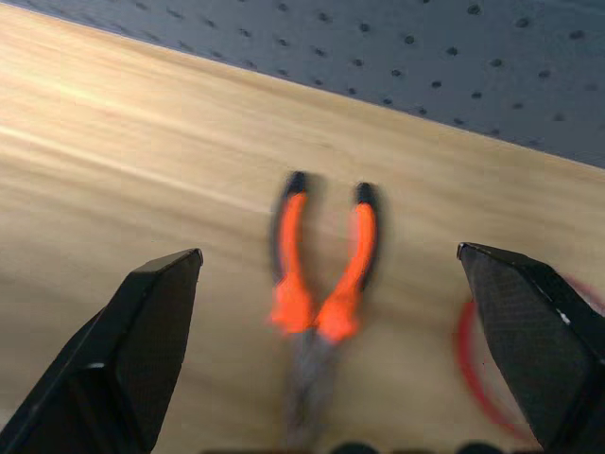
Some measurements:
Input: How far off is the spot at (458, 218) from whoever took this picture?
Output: ~8.9 inches
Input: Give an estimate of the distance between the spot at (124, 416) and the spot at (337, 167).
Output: ~7.7 inches
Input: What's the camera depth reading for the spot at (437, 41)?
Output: ~8.3 inches
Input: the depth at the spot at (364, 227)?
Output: ~8.7 inches
